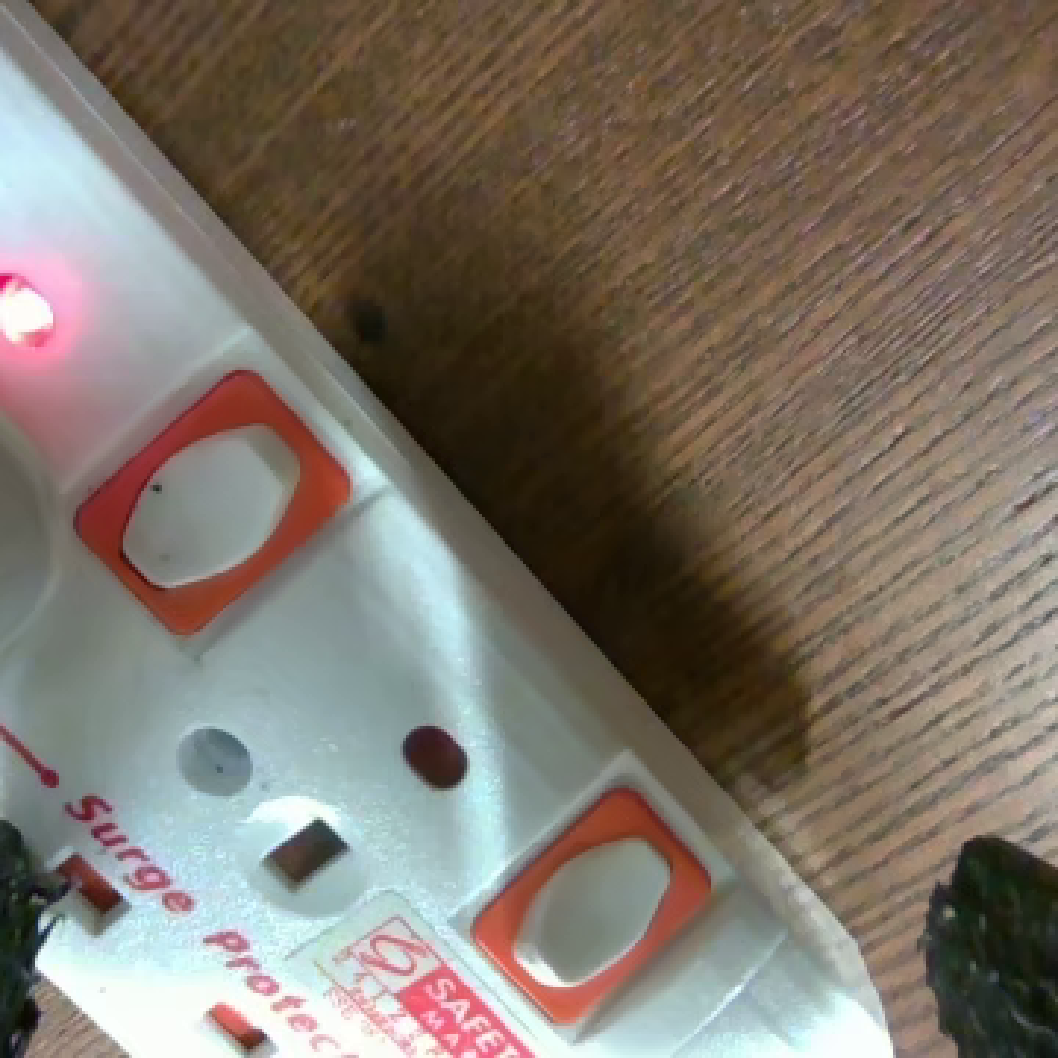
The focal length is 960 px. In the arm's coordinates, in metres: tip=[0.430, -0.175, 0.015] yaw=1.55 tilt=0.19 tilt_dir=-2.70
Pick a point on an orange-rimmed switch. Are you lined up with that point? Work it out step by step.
Orange-rimmed switch: pixel (601, 900)
Going straight down, the gripper lands at: (494, 875)
Error right in the image ≈ 0.010 m
Error up in the image ≈ -0.003 m
Image right, in the arm's axes = (cos(yaw), sin(yaw)) = (cos(1.55), sin(1.55)) = (0.021, 1.000)
Image up, in the arm's axes = (-sin(yaw), cos(yaw)) = (-1.000, 0.021)
Move = error right × image right + error up × image up = 0.010 × (0.021, 1.000) + (-0.003) × (-1.000, 0.021) = (0.003, 0.010) m
Target = tip + move = (0.430, -0.175) + (0.003, 0.010) = (0.433, -0.165) m
Distance to move = √(0.003² + 0.010²) = 0.010 m
Lined up (within 0.02 m)? 0.010 < 0.02, so yes
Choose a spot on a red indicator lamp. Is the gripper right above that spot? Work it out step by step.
Red indicator lamp: pixel (19, 310)
Going straight down, the gripper lands at: (494, 875)
Error right in the image ≈ -0.042 m
Error up in the image ≈ 0.054 m
Image right, in the arm's axes = (cos(yaw), sin(yaw)) = (cos(1.55), sin(1.55)) = (0.021, 1.000)
Image up, in the arm's axes = (-sin(yaw), cos(yaw)) = (-1.000, 0.021)
Move = error right × image right + error up × image up = -0.042 × (0.021, 1.000) + 0.054 × (-1.000, 0.021) = (-0.055, -0.041) m
Target = tip + move = (0.430, -0.175) + (-0.055, -0.041) = (0.375, -0.216) m
Distance to move = √((-0.055)² + (-0.041)²) = 0.069 m
Lined up (within 0.02 m)? 0.069 ≥ 0.02, so no
